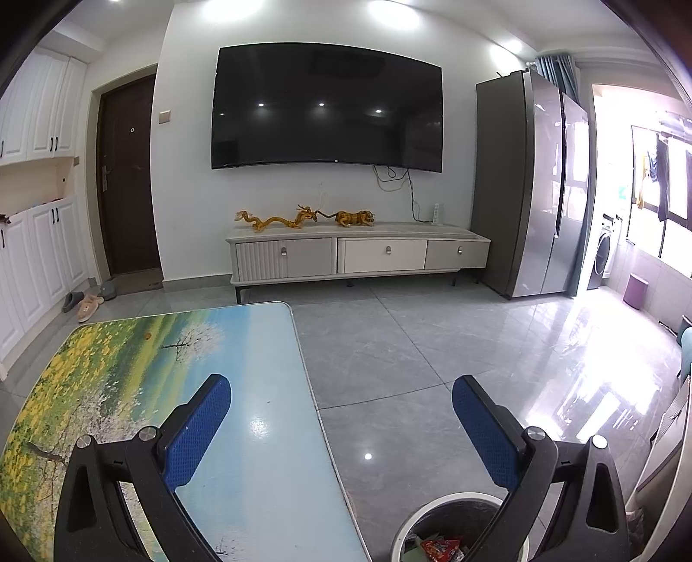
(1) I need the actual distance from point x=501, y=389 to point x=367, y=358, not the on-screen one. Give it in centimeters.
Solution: The distance is about 60.4 centimeters.
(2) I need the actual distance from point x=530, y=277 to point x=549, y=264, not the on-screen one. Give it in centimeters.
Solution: The distance is about 25.6 centimeters.
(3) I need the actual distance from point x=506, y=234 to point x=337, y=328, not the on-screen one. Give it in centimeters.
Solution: The distance is about 139.0 centimeters.
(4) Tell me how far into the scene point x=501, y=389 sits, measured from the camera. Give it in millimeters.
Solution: About 925 millimeters from the camera.
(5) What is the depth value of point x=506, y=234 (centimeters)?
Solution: I'd say 161.4 centimeters.
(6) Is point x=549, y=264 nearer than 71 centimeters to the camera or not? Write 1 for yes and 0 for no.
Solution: 0
